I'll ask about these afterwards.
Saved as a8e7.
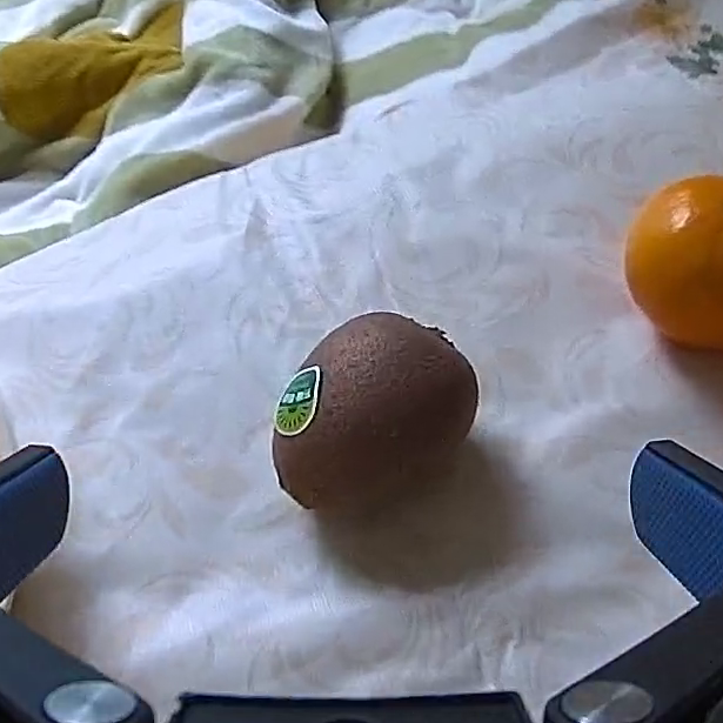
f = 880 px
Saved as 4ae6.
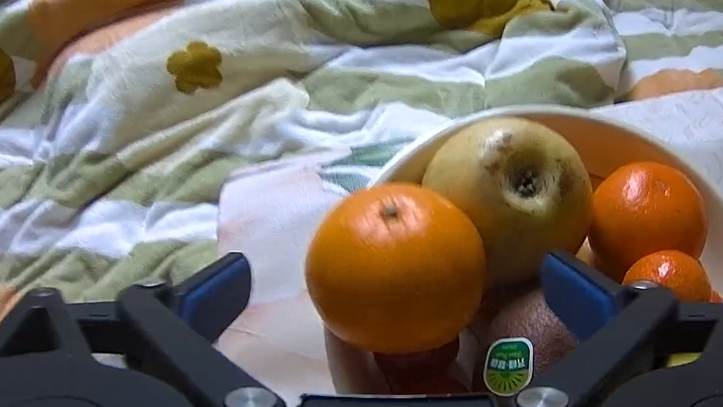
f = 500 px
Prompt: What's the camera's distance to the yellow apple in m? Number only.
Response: 0.17

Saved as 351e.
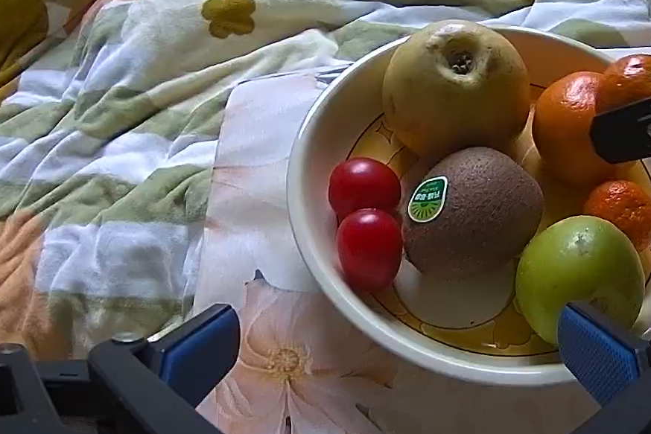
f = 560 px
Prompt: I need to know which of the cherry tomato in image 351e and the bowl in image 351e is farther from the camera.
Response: bowl

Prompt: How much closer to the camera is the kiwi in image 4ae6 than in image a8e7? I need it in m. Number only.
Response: 0.08

